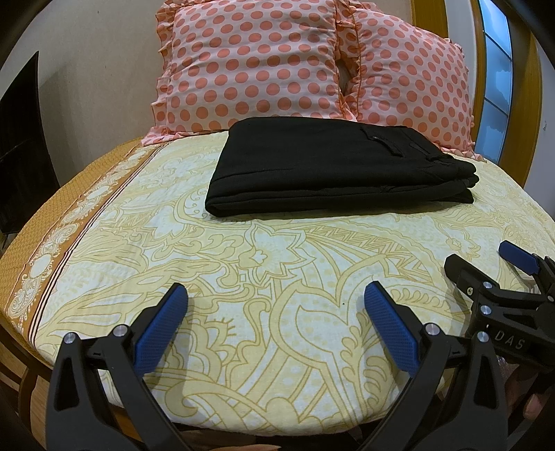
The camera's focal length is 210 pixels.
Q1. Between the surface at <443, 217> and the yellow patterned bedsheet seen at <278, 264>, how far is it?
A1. About 18.4 cm apart.

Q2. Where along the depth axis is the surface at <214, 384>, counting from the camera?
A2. Roughly 7.6 cm from the viewpoint.

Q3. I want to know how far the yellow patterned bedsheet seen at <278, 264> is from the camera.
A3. Estimated at 13.6 cm.

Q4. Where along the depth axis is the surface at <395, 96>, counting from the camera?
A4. Approximately 37.4 cm.

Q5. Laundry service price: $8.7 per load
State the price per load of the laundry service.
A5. The laundry service costs $8.7 per load.

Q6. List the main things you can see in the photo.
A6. bed, two polka-dot pillows, folded black cloth, patterned bedsheet, gripper fingers

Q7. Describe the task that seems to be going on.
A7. A black piece of cloth or clothing seems to be being folded on a bed.

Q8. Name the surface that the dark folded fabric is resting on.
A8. a bed with a patterned sheet

